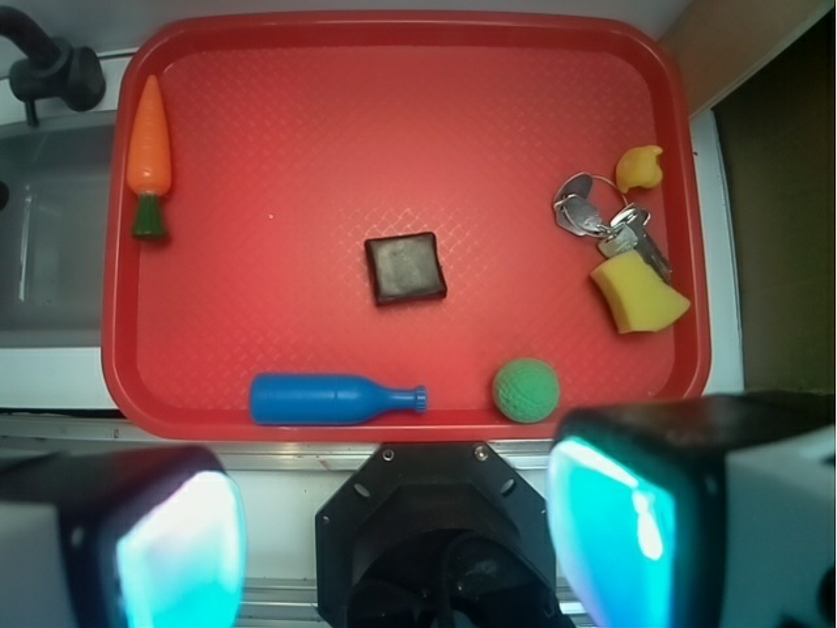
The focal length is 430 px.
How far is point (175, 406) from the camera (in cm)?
28.4
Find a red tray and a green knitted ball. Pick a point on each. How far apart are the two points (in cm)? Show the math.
Red tray: pixel (117, 262), depth: about 27.7 cm
Green knitted ball: pixel (526, 389), depth: about 26.9 cm
Gap across the image: about 27.8 cm
Depth gap = 27.7 - 26.9 = 0.8 cm
Distance = sqrt(gap across the image^2 + depth gap^2) = sqrt(27.8^2 + 0.8^2) = 27.8 cm
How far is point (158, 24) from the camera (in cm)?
29.2
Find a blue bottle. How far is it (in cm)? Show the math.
Pixel: (335, 399)
Opposite edges: (339, 376), (339, 425)
Size in pixels = 425 - 376 = 49 px
Real size: about 3.1 cm
Distance = focal length * real size / size in pixels = 430 * 3.1 / 49 = 27.2 cm
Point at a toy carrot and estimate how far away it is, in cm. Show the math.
Pixel: (152, 152)
Opposite edges: (127, 157), (170, 157)
Size in pixels = 170 - 127 = 43 px
Real size: about 2.8 cm
Distance = focal length * real size / size in pixels = 430 * 2.8 / 43 = 28.0 cm
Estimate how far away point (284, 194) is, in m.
0.30
